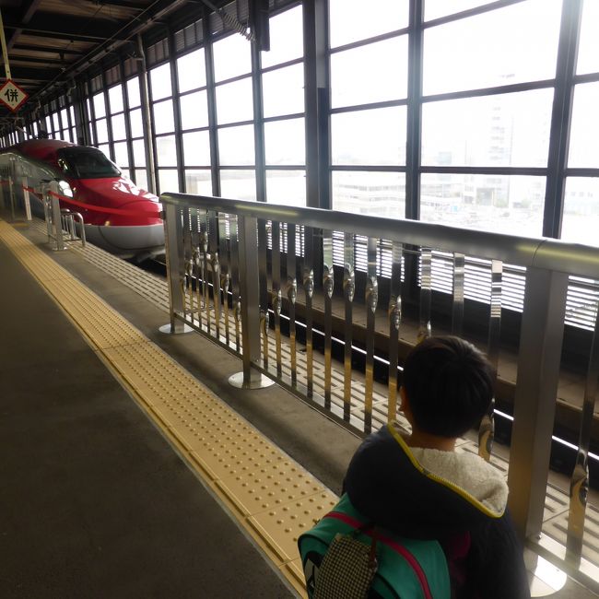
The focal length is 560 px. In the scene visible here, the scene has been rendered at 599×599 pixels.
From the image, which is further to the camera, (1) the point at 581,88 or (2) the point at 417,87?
(2) the point at 417,87

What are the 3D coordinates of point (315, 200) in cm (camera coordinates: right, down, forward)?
(23, -140, 785)

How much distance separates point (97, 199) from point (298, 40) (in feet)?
14.6

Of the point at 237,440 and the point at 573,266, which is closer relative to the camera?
the point at 573,266

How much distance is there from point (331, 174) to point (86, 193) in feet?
15.4

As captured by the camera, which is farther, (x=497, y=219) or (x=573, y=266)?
(x=497, y=219)

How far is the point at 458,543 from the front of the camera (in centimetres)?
85

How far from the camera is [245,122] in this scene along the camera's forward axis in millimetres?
9602

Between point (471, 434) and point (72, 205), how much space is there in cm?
909

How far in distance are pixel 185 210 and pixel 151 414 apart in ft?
4.14

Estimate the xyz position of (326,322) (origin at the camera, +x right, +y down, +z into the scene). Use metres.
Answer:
(0.10, 0.09, 2.08)

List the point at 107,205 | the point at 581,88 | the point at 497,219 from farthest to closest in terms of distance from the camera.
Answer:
the point at 107,205
the point at 497,219
the point at 581,88

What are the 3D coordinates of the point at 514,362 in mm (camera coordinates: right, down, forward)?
(1983, 582, 5121)

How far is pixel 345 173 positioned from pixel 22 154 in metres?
7.62

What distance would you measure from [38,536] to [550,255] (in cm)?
154

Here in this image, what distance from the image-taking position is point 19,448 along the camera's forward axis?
2.08 meters

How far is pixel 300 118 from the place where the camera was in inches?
323

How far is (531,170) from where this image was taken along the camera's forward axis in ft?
16.7

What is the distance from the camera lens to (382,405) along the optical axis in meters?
2.89

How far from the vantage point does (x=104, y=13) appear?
1134 centimetres

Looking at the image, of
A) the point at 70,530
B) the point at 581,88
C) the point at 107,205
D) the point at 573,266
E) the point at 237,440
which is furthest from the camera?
the point at 107,205

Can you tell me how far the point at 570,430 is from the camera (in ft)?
13.1

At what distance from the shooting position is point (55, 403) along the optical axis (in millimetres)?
2482
